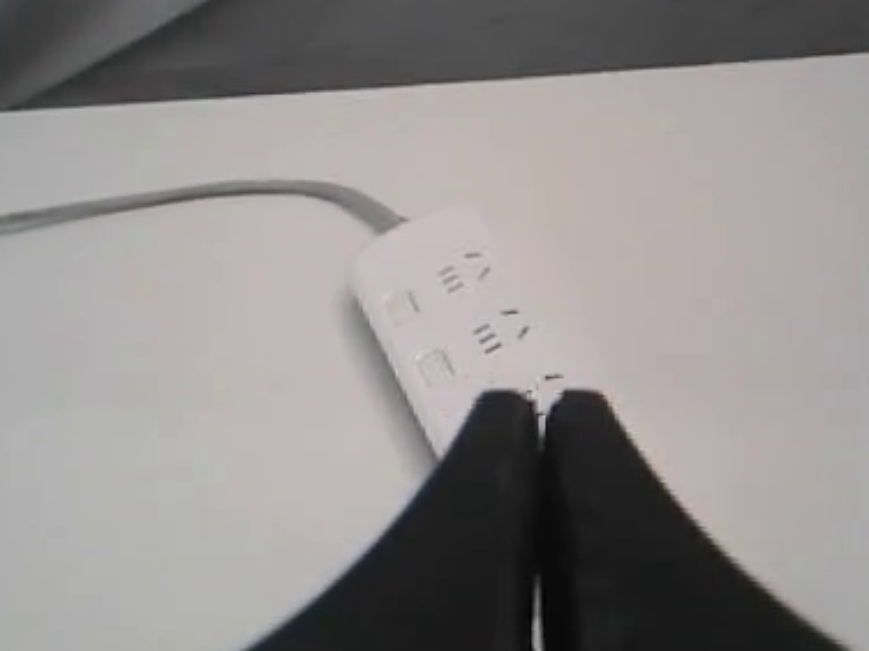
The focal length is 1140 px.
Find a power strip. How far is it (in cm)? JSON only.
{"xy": [458, 328], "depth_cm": 49.5}
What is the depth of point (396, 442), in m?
0.494
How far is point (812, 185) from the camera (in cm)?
54.3
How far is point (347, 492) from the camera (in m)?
0.482
